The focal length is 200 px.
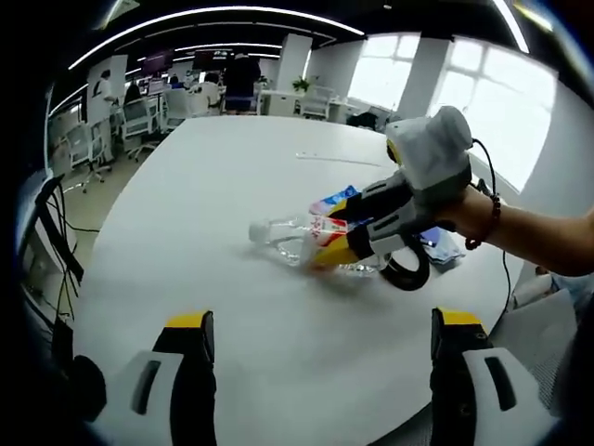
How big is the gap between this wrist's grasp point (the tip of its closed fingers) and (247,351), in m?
0.10

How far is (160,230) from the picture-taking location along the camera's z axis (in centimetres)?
22.7

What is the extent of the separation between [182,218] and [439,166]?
336 millimetres

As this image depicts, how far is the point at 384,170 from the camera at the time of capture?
599mm

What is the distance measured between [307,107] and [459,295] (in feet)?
10.87

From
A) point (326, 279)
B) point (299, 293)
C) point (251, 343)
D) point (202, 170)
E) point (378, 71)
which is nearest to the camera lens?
point (251, 343)

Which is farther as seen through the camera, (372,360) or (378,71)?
(378,71)

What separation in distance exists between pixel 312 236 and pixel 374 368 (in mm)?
164

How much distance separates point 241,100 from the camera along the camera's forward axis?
2030 mm

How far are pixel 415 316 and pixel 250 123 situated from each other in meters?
0.89

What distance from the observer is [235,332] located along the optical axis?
0.541ft

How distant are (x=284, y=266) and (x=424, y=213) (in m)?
0.17

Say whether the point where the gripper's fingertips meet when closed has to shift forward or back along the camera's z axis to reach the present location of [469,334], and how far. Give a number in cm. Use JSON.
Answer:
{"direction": "back", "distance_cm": 6.0}

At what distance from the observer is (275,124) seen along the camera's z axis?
77.6 centimetres

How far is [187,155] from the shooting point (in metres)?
0.42

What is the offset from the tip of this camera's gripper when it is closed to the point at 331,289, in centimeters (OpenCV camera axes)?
(2.0, 2.2, 10.7)

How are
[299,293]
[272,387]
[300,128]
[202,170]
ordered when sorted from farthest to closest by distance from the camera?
[300,128]
[202,170]
[299,293]
[272,387]

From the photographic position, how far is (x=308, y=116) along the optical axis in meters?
2.90

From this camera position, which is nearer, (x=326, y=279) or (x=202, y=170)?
(x=326, y=279)

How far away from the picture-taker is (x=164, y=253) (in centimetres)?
20.4

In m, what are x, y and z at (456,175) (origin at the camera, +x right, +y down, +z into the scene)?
(0.115, -0.045, 0.129)

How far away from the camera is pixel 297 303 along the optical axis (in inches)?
8.16

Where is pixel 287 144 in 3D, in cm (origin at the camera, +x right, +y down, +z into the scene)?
(-9.6, -27.1, 58.1)

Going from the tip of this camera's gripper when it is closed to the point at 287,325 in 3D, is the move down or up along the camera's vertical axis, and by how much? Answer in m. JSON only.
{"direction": "down", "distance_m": 0.049}

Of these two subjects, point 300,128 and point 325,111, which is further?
point 325,111

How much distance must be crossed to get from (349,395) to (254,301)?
141 millimetres

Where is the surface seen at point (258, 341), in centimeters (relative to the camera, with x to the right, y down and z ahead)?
(-5.8, 10.9, 16.4)
